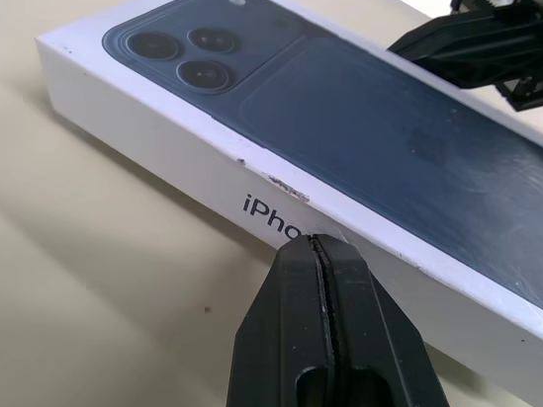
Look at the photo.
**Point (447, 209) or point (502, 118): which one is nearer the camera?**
Point (447, 209)

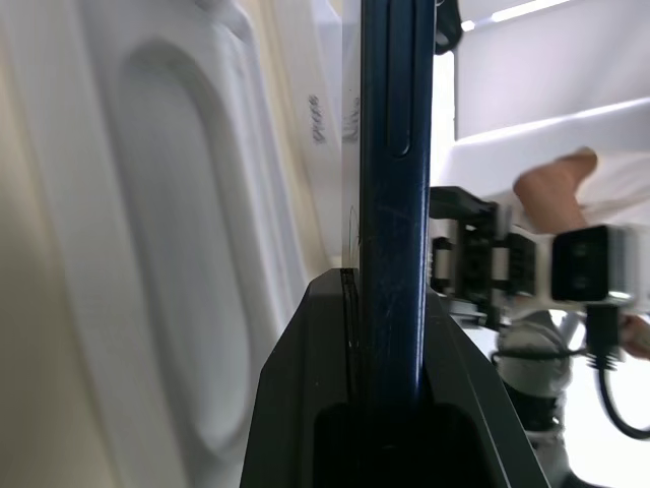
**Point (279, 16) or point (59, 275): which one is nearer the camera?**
Point (59, 275)

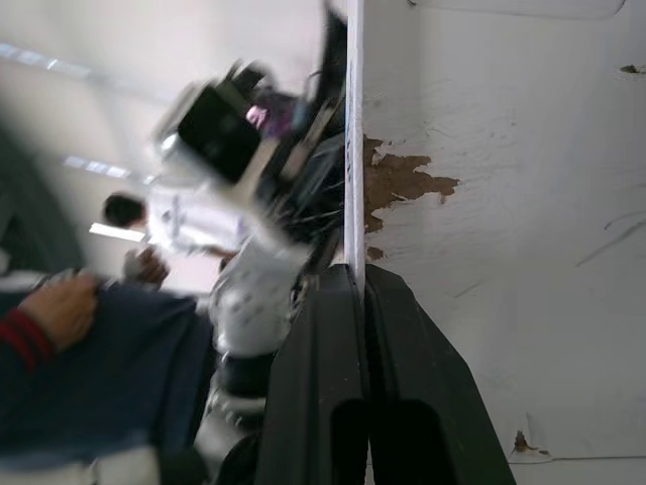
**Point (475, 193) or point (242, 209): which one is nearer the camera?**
Point (475, 193)

